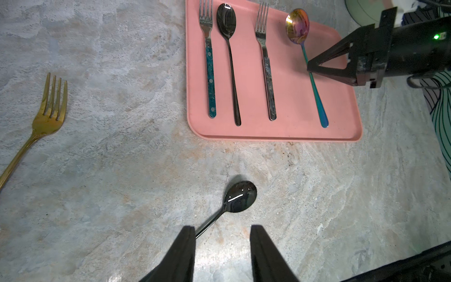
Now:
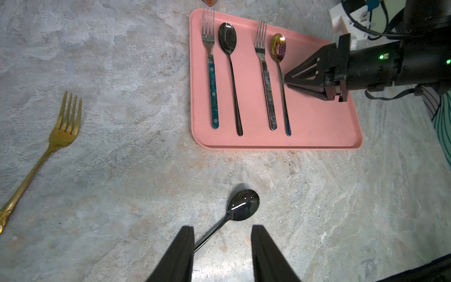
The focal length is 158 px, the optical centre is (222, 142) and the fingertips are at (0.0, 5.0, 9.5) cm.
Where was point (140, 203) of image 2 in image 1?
[133, 194]
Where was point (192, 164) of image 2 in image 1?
[188, 155]
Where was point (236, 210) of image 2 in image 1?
[233, 201]
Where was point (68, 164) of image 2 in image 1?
[54, 152]
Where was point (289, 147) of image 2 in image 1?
[288, 138]
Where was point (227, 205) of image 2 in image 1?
[224, 197]
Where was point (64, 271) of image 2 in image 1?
[54, 263]
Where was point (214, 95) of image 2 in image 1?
[212, 82]
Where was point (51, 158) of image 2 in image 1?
[35, 146]
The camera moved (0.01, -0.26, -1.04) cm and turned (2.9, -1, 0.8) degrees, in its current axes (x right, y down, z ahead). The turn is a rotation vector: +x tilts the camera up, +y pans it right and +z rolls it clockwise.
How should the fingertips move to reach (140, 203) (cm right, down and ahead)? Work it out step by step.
Match in image 1: (133, 194)
Lens distortion: small
Corrected for the turn = (133, 194) rotated by (-2.9, 1, -0.8) degrees = (136, 204)
Parallax in x = 136 - 140 = -4 px, too small to triangulate
Depth by eye ≈ 21.4 cm
Right of the camera ≈ -11.2 cm
Down from the camera ≈ 7.8 cm
Offset = (right, down, depth) - fingertips = (-11.2, 7.8, 21.4) - (0.0, 5.0, 9.5) = (-11.2, 2.8, 11.9) cm
Would the fingertips close on that exact spot? no
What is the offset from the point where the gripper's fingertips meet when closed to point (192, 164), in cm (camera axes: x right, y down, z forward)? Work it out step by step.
Match in image 1: (188, 155)
Lens distortion: small
Corrected for the turn = (188, 155) rotated by (-2.9, 1, -0.8) degrees = (191, 163)
Parallax in x = 191 - 192 = -1 px, too small to triangulate
Depth by eye ≈ 24.5 cm
Right of the camera ≈ -4.7 cm
Down from the camera ≈ 3.2 cm
Offset = (right, down, depth) - fingertips = (-4.7, 3.2, 24.5) - (0.0, 5.0, 9.5) = (-4.7, -1.8, 15.0) cm
Would the fingertips close on that exact spot? no
